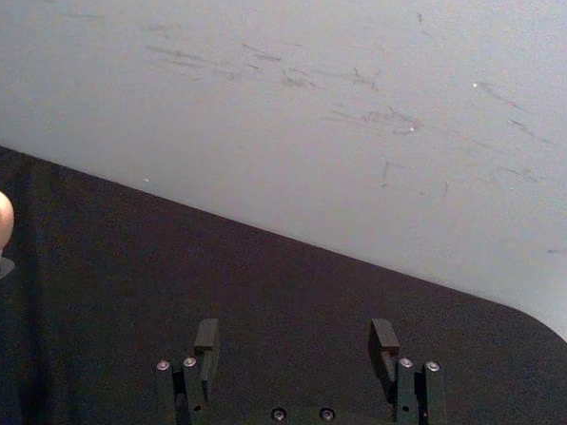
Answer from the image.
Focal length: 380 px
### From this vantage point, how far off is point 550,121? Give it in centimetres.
32.7 cm from the camera.

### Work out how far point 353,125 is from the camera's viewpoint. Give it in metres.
Estimated at 0.360 m.

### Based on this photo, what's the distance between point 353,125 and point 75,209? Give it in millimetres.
About 288 mm.

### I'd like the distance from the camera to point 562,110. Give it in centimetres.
About 32.1 cm from the camera.

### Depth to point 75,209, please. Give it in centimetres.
The camera is 37.2 cm from point 75,209.

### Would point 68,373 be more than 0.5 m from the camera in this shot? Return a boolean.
false

